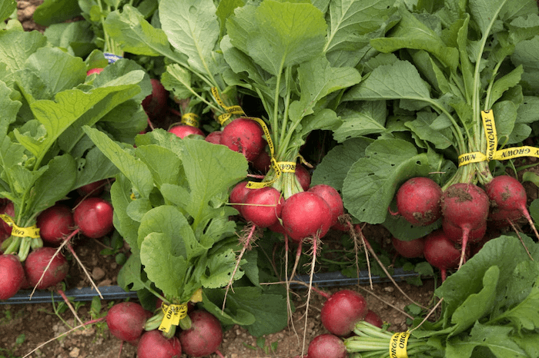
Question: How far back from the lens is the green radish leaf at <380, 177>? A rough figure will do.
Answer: 0.51 meters

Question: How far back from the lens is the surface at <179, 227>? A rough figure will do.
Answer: 0.47 meters

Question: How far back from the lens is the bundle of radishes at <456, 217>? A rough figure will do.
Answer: 0.48 meters

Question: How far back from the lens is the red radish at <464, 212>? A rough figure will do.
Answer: 0.47 meters

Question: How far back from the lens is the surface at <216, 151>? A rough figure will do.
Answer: 0.43 meters

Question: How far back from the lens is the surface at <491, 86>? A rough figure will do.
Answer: 0.52 meters

